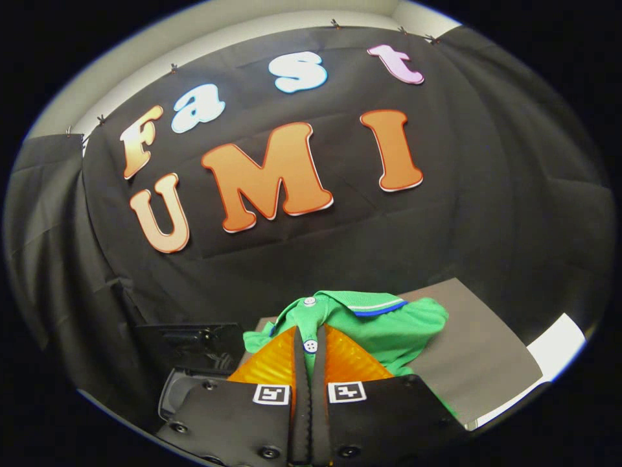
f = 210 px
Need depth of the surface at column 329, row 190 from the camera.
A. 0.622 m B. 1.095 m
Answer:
A
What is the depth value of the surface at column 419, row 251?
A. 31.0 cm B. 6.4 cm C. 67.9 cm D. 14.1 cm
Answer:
C
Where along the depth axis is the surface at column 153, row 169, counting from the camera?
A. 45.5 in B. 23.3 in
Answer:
B
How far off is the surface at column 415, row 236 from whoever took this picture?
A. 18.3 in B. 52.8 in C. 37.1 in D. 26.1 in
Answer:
D
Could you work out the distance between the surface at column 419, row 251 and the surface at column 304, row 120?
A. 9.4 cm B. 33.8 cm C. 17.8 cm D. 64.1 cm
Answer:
D
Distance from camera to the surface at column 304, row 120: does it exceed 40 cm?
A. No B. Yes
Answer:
B
